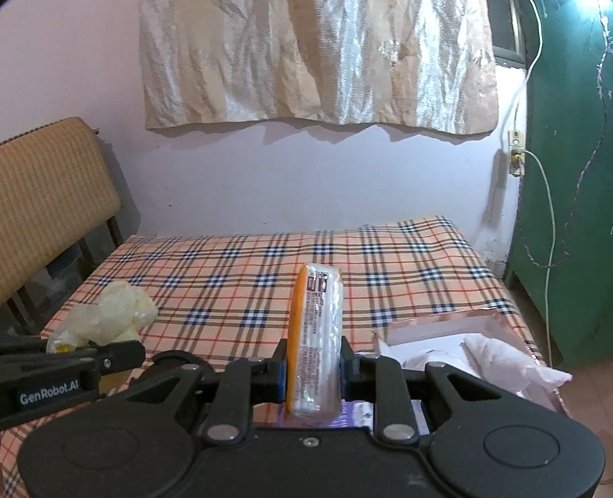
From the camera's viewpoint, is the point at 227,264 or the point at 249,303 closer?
the point at 249,303

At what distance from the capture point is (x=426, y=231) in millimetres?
642

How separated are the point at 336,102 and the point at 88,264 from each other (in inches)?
57.37

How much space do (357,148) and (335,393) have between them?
1.005 meters

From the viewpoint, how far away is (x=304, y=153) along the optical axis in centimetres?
103.7

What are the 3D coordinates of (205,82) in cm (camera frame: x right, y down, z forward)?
(-35.0, -58.8, 89.0)

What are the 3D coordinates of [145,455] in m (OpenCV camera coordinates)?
(-0.032, 0.039, 0.041)

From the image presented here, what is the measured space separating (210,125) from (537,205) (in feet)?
4.002

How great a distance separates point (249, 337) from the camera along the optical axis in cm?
41.7

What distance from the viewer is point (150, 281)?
0.563 m

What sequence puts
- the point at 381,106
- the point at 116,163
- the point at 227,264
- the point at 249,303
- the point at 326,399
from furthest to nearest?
the point at 116,163
the point at 381,106
the point at 227,264
the point at 249,303
the point at 326,399

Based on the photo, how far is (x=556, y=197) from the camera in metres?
0.702

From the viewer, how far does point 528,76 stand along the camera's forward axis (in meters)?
0.698

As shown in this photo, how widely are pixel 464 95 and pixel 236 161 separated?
2.820 ft

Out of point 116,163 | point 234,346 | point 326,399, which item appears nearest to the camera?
point 326,399

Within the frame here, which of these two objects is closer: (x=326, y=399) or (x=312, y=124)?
(x=326, y=399)

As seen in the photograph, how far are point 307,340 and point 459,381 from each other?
0.057m

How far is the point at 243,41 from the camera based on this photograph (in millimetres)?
843

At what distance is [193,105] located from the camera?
3.037 feet

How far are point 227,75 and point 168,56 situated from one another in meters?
0.236

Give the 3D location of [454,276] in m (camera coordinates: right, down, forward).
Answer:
(0.263, 0.045, 0.487)

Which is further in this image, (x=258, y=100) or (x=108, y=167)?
(x=108, y=167)

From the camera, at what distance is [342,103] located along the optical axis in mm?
901
